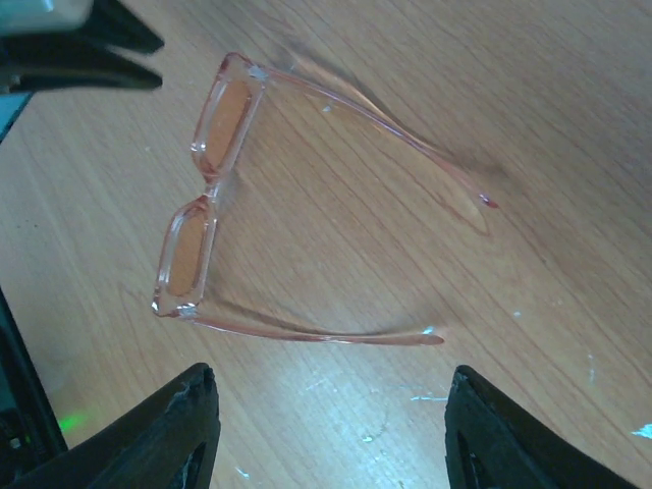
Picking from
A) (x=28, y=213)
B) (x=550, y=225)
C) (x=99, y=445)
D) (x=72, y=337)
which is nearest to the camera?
(x=99, y=445)

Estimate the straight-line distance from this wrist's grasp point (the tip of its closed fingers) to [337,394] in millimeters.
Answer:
124

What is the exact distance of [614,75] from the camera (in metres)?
0.17

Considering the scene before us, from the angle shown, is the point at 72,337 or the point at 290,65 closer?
the point at 290,65

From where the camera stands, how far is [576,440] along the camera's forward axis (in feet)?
0.54

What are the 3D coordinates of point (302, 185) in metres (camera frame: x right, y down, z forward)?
(-0.013, -0.032, 0.224)

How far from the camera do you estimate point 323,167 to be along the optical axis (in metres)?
0.22

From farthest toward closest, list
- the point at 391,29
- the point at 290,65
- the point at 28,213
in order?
the point at 28,213
the point at 290,65
the point at 391,29

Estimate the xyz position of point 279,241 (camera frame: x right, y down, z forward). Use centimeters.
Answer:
(-2.6, 0.0, 22.8)

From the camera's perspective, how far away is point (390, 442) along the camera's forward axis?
0.20 m

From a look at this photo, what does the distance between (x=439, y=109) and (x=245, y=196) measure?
11.9 centimetres

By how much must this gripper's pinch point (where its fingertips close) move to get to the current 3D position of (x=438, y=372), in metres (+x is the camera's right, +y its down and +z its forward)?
(0.052, 0.029, 0.094)

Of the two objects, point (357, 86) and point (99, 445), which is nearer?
point (99, 445)

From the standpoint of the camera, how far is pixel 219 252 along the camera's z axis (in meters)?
0.25

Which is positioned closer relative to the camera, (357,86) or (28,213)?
(357,86)

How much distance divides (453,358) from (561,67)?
139mm

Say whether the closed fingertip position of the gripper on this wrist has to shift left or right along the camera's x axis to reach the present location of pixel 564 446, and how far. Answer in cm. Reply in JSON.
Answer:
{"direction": "right", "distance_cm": 3.4}

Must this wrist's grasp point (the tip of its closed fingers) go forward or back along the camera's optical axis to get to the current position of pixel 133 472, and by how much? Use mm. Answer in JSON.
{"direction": "back", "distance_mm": 37}

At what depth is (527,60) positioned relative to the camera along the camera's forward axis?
7.05 inches

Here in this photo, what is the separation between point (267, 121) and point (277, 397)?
6.28 inches

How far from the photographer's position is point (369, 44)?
0.692 ft

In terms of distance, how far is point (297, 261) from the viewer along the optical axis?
22.3 cm

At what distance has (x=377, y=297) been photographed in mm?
203

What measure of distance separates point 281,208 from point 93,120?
0.18 meters

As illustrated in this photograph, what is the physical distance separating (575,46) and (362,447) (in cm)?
21.3

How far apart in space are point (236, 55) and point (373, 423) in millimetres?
227

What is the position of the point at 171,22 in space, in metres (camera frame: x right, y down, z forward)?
(-0.106, -0.151, 0.272)
